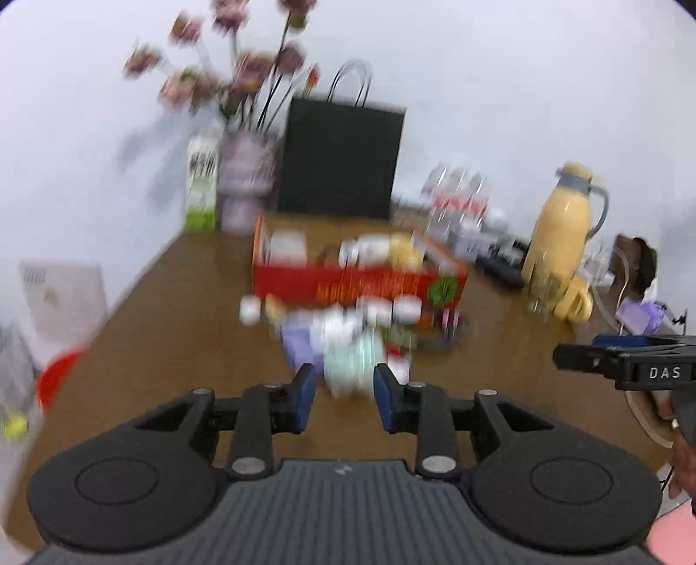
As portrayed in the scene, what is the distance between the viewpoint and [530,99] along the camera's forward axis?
72.0 centimetres

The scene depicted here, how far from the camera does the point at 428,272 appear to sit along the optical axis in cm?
46.6

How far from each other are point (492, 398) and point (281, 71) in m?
0.639

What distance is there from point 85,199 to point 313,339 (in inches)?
33.50

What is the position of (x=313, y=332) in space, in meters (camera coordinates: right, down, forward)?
(-0.037, 0.048, 0.371)

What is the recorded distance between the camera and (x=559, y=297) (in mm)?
542

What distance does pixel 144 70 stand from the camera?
17.15 inches

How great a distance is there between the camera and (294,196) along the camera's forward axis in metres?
0.688

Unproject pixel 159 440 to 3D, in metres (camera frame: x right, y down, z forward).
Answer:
(-0.043, 0.035, 0.060)

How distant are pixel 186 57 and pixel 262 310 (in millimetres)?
683

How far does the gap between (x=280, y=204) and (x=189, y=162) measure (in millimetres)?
234

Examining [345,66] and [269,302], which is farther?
[345,66]

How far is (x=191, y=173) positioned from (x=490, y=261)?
717 millimetres

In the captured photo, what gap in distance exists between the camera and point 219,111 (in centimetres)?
56.7

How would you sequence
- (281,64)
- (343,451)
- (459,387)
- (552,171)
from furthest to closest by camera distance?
(552,171), (281,64), (459,387), (343,451)

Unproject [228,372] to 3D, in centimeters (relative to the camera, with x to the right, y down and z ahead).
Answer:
(-12.4, 8.6, 32.0)

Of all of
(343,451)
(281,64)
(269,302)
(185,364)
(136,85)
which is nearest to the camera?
(343,451)

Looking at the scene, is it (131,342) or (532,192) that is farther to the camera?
(532,192)

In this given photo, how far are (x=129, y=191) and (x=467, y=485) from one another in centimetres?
95.2

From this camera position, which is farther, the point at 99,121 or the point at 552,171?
the point at 552,171

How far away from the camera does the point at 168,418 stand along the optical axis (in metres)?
0.079

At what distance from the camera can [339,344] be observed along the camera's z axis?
333 mm

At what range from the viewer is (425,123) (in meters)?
0.742
